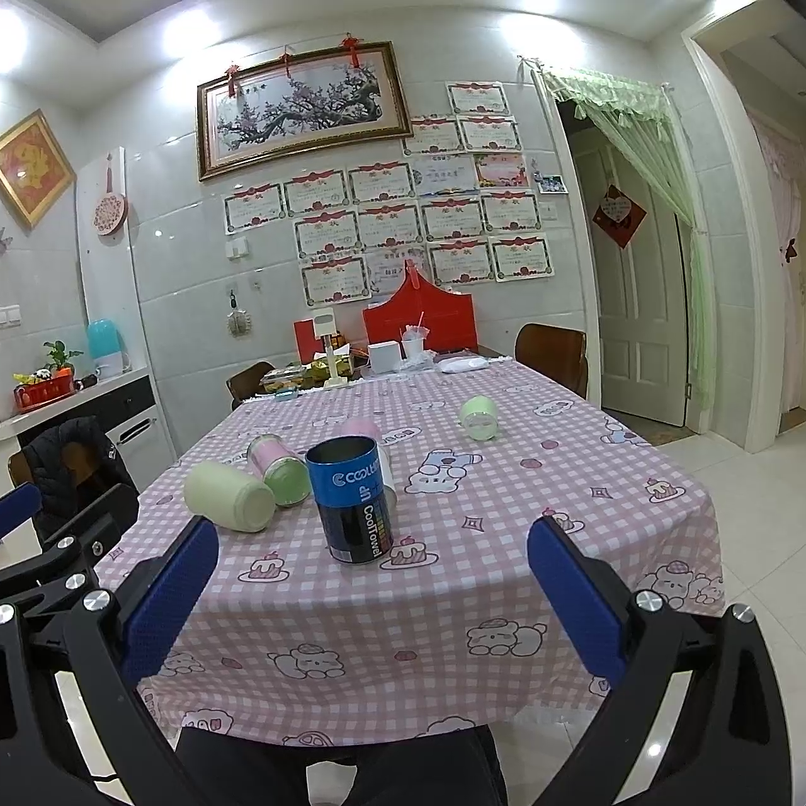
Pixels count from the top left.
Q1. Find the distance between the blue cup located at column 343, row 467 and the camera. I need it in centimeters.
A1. around 31.8 cm

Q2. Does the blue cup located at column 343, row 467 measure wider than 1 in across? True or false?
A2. true

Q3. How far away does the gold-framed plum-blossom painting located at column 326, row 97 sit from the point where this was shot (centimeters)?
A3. around 131.5 cm

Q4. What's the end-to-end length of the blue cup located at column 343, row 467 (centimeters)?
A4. around 12.2 cm

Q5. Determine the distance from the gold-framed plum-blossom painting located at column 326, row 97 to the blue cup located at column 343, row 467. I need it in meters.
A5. around 1.768 m

